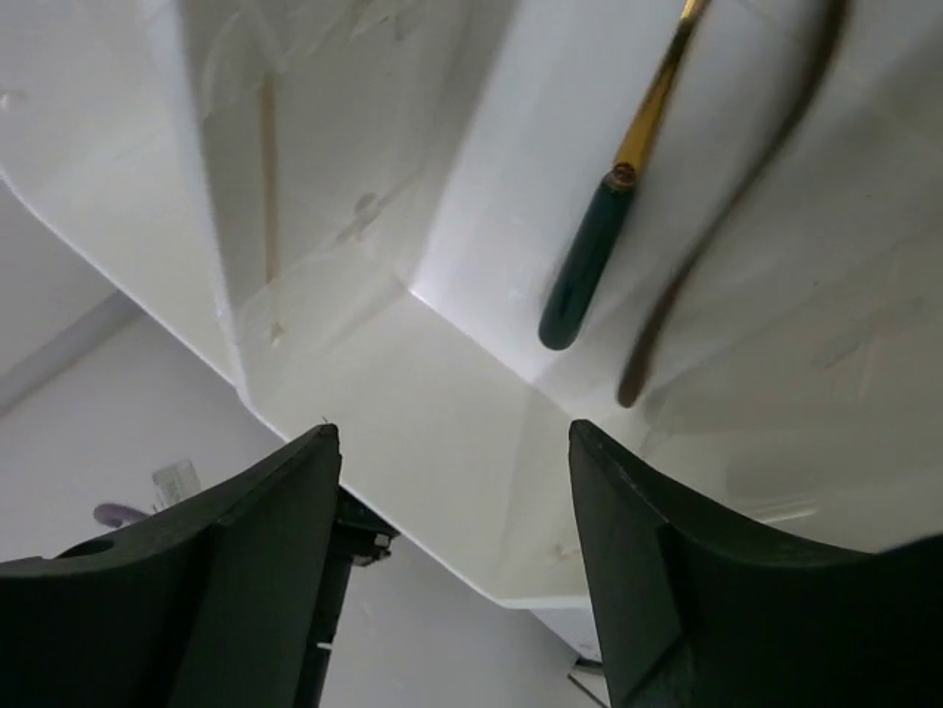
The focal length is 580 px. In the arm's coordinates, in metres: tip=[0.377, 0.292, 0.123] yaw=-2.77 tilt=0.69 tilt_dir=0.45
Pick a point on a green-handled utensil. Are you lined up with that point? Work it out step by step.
Green-handled utensil: at (570, 295)
Spot straight below the gripper: (607, 269)
Gap right in the image ≈ -0.010 m
Gap up in the image ≈ -0.013 m
Image right, in the arm's axes = (cos(yaw), sin(yaw)) = (cos(-2.77), sin(-2.77)) = (-0.932, -0.363)
Image up, in the arm's axes = (-sin(yaw), cos(yaw)) = (0.363, -0.932)
Move = gap right * image right + gap up * image up = -0.010 * (-0.932, -0.363) + (-0.013) * (0.363, -0.932) = (0.005, 0.016) m
Goal = tip + move = (0.377, 0.292) + (0.005, 0.016) = (0.382, 0.308) m
Distance to move = sqrt(0.005^2 + 0.016^2) = 0.017 m
Lined up (within 0.02 m)? 0.017 < 0.02, so yes
